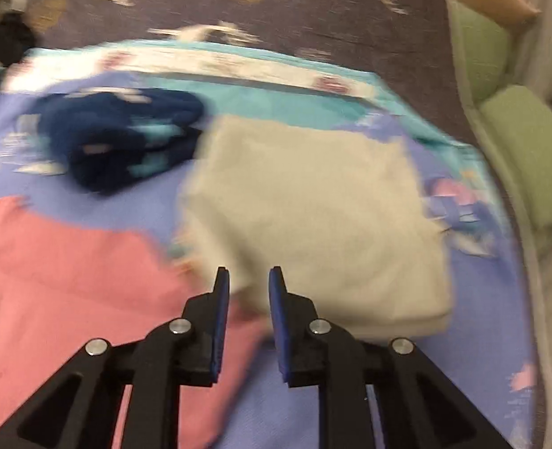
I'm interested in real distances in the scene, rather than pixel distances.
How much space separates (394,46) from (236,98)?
0.549 m

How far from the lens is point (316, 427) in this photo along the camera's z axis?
15.3 centimetres

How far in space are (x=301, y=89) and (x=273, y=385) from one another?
0.559 m

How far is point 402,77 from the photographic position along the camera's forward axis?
643mm

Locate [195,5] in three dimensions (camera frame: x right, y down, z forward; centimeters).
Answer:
(-23.6, -69.4, 63.6)

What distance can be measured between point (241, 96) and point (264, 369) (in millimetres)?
490

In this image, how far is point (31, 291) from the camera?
16.4cm

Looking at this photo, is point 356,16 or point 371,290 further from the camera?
point 356,16

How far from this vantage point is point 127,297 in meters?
0.183

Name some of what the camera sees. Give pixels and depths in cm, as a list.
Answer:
- folded cream garment (317,225): 19.5 cm
- pink garment (44,279): 17.7 cm

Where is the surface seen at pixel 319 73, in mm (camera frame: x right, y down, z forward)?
(115, -365, 592)

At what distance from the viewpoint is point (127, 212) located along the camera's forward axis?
23.8 centimetres

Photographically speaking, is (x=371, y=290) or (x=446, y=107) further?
(x=446, y=107)

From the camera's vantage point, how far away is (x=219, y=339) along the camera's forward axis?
0.257 feet

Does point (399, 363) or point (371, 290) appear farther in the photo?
point (371, 290)

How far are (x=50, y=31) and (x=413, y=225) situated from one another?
1364mm

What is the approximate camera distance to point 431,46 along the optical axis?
0.644 metres

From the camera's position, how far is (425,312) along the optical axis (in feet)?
0.582
